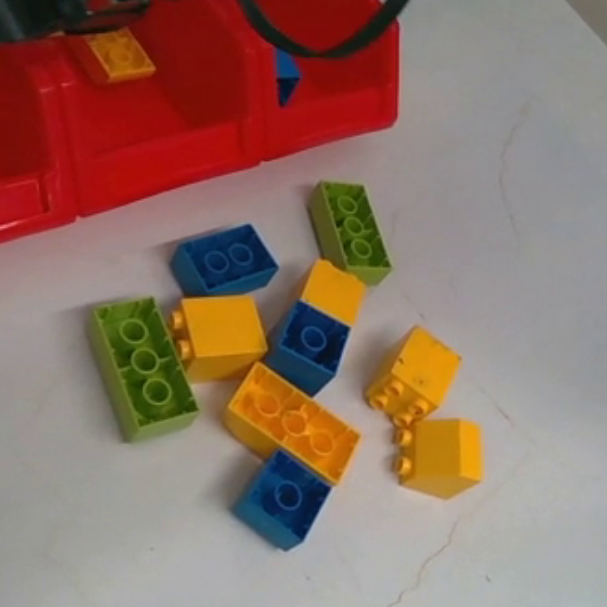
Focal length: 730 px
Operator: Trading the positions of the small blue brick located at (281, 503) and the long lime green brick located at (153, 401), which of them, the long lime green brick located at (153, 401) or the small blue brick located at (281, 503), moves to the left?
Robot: The small blue brick
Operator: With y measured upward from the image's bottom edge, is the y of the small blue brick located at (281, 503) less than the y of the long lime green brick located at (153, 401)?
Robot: Yes
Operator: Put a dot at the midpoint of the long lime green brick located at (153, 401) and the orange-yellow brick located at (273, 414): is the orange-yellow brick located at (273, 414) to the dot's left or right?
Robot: Right
